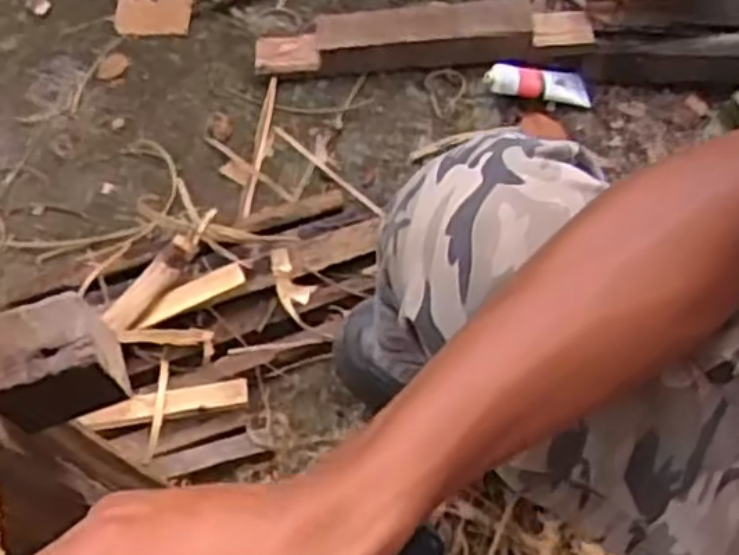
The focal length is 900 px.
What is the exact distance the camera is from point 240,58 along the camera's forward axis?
113.9cm

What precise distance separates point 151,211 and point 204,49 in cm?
25.6

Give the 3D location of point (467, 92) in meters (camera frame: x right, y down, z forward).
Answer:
(0.121, -0.227, 1.098)

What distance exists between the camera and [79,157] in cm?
105.2

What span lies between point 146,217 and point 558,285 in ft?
2.399

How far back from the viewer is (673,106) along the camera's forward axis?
1.141 meters

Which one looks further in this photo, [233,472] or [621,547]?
[233,472]

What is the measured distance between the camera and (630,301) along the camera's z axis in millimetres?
356

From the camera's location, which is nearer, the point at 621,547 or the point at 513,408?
the point at 513,408

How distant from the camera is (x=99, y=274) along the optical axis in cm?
92.6

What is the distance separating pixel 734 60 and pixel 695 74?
1.87 inches

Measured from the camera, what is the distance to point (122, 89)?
1.098 m

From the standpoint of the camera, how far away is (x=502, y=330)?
346 millimetres

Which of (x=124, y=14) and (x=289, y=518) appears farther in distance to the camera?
(x=124, y=14)

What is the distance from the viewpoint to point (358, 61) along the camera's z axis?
109.4 cm

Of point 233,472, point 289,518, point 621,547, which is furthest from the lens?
point 233,472

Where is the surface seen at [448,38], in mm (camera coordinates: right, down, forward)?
(95, -287, 1074)

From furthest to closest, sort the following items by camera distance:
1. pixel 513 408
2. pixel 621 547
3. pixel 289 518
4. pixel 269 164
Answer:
pixel 269 164, pixel 621 547, pixel 513 408, pixel 289 518

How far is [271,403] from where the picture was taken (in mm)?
916

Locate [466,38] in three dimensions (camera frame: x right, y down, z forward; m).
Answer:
(0.116, -0.286, 1.073)

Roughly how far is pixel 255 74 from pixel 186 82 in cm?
8.6

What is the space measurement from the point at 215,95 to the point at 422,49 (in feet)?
0.848

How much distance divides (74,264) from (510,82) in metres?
0.560
